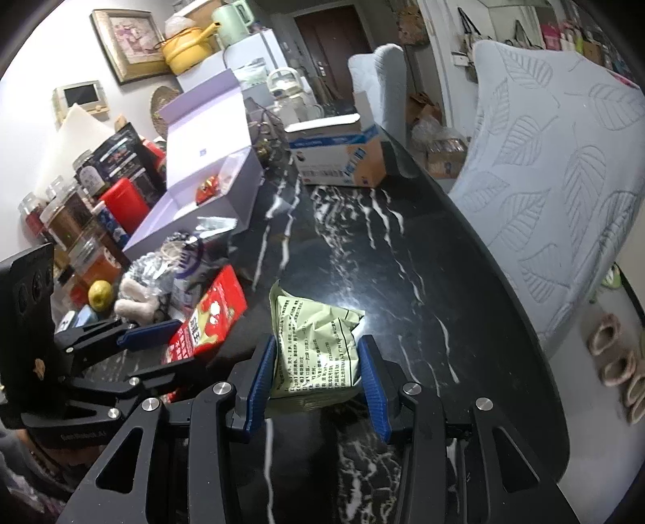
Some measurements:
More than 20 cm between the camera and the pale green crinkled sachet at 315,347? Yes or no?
No.
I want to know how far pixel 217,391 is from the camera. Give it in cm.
7.4
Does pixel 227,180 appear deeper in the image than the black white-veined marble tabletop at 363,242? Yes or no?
Yes.
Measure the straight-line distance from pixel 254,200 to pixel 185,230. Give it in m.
0.120
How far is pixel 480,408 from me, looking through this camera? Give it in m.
0.060
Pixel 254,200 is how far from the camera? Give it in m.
0.372
